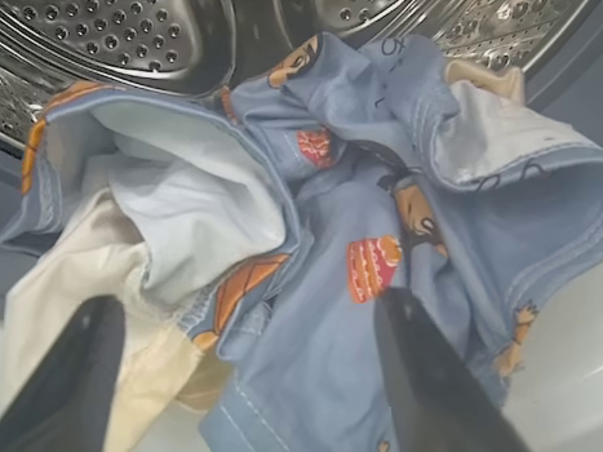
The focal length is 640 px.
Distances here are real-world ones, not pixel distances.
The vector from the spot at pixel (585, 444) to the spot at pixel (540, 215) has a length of 12 centimeters.
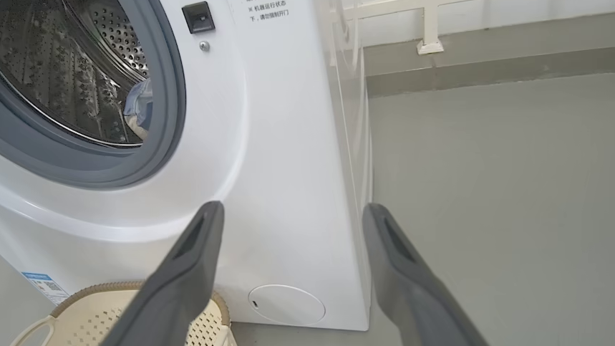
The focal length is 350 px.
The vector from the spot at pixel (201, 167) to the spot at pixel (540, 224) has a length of 55 centimeters.
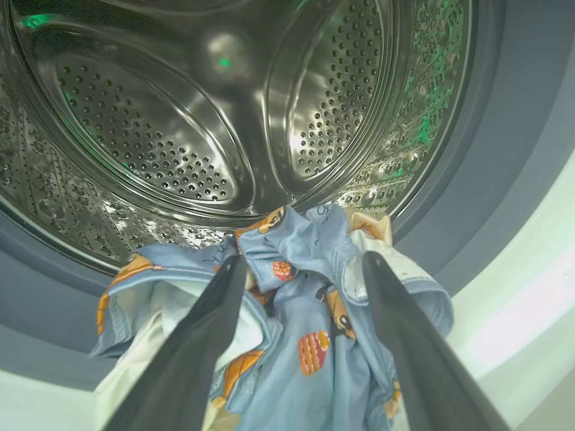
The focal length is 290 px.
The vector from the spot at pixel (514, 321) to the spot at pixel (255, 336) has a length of 17 centimeters.
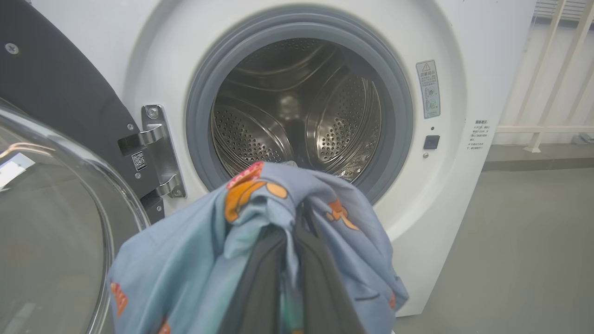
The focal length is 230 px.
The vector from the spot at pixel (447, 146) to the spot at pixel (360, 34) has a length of 22 centimeters.
